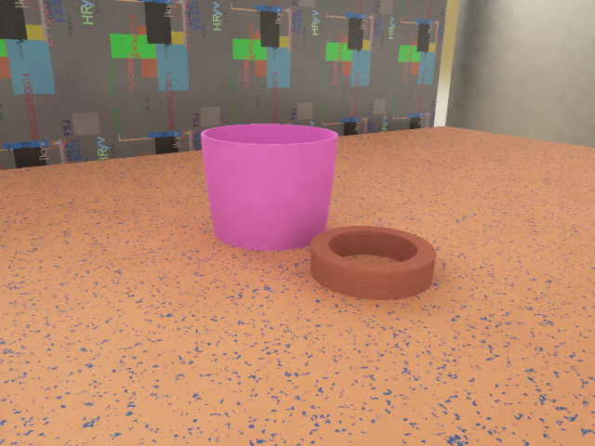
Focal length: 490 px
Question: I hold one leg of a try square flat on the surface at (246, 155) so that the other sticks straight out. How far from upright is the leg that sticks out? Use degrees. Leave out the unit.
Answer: 88

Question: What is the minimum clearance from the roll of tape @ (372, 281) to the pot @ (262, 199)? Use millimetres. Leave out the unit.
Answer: 24

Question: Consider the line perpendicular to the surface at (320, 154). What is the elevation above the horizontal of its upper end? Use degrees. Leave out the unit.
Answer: 3

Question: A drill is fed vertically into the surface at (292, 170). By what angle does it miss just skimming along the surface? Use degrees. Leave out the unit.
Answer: 4

